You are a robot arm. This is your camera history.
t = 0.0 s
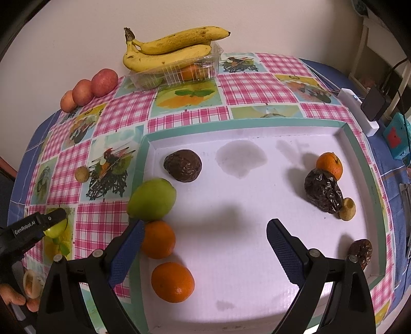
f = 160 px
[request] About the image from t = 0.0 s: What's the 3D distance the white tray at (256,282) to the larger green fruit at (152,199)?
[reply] Approx. 12.2 cm.
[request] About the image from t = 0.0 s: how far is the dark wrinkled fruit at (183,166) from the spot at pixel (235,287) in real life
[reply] Approx. 12.5 cm.
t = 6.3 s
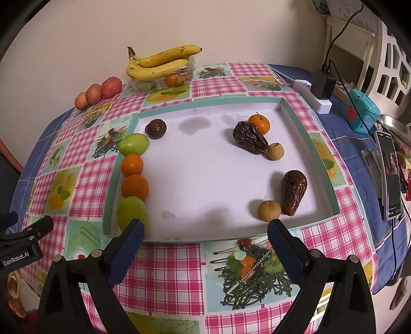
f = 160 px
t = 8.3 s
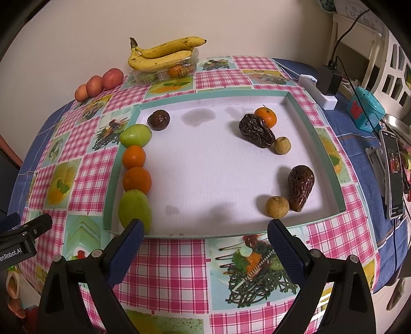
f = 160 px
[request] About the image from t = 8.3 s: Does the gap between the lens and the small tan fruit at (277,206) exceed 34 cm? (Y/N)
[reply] N.
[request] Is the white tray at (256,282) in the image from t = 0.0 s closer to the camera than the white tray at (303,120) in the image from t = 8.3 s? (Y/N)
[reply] Y.
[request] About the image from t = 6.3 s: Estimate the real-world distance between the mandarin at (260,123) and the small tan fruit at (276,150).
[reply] Approx. 4.9 cm.
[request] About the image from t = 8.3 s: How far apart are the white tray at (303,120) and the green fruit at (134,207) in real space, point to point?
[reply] Approx. 25.9 cm.
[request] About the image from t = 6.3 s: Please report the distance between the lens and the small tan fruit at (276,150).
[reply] Approx. 18.7 cm.
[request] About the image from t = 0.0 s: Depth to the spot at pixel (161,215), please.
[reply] Approx. 13.2 cm.
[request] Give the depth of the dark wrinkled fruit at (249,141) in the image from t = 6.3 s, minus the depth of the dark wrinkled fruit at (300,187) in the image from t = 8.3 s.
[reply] 5.6 cm.
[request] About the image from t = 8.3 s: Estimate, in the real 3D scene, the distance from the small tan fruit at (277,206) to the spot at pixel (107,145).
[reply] Approx. 28.7 cm.
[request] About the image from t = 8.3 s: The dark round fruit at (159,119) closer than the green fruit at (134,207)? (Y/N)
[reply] N.
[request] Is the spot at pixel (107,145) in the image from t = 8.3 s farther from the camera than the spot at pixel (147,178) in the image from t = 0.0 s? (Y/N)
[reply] Y.
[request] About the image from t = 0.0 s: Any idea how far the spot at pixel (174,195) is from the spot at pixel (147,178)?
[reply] Approx. 4.6 cm.
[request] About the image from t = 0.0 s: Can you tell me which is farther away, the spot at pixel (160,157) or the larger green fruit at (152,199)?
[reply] The spot at pixel (160,157).
